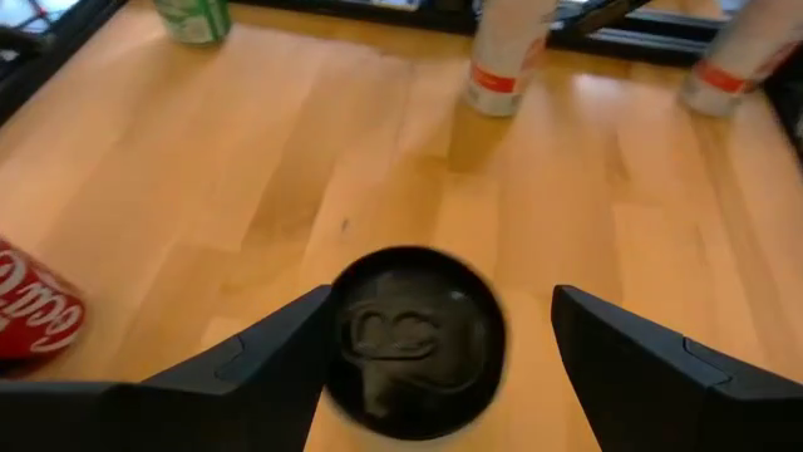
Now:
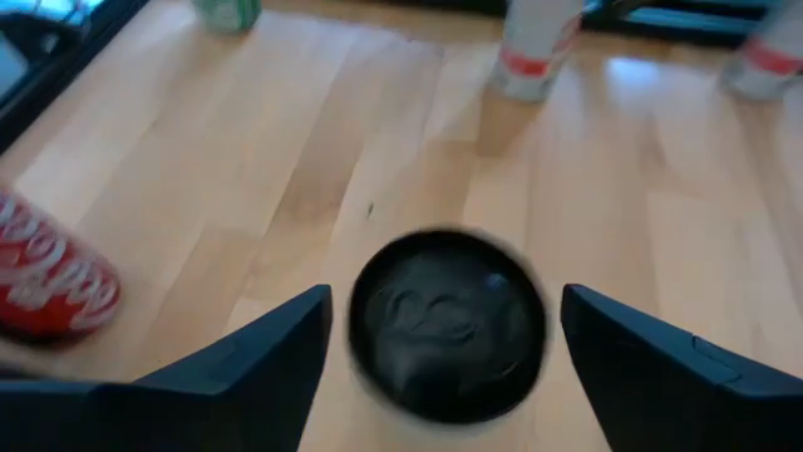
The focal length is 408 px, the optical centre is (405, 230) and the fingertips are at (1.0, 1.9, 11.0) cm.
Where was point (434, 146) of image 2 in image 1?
[407, 160]
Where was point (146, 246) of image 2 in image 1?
[112, 266]
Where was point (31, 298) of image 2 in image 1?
out of view
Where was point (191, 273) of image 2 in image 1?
[160, 292]
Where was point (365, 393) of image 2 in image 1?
[333, 414]
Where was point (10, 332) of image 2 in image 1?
out of view
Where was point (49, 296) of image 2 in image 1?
[8, 321]
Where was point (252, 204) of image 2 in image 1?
[224, 220]
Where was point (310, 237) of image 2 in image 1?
[284, 253]
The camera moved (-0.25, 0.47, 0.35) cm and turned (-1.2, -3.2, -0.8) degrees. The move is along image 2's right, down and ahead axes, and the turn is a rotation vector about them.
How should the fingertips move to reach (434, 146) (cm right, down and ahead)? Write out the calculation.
In image 1: (407, 160)
Lens distortion: small
With the camera's turn undone = (407, 160) rotated by (1.2, 3.2, 0.8) degrees = (431, 151)
Shift in y = 151 - 146 = 5 px, too small to triangulate
Depth ≈ 34.6 cm
Right of the camera = (x - centre x) × depth / focal length = (434 - 405) × 34.6 / 408 = 2.5 cm
Down from the camera = (y - centre y) × depth / focal length = (146 - 230) × 34.6 / 408 = -7.1 cm
Offset = (right, down, depth) - fingertips = (2.5, -7.1, 34.6) - (1.0, 1.9, 11.0) = (1.5, -9.0, 23.6) cm
Is that point where the fingertips would close? no
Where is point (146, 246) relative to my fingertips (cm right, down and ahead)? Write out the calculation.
In image 1: (112, 266)
Lens distortion: small
With the camera's turn undone = (112, 266) rotated by (1.2, 3.2, 0.8) degrees = (145, 252)
Shift in y = 252 - 246 = 6 px, too small to triangulate
Depth ≈ 29.2 cm
Right of the camera ≈ -18.8 cm
Down from the camera ≈ 1.2 cm
Offset = (right, down, depth) - fingertips = (-18.8, 1.2, 29.2) - (1.0, 1.9, 11.0) = (-19.8, -0.7, 18.2) cm
Is that point where the fingertips would close? no
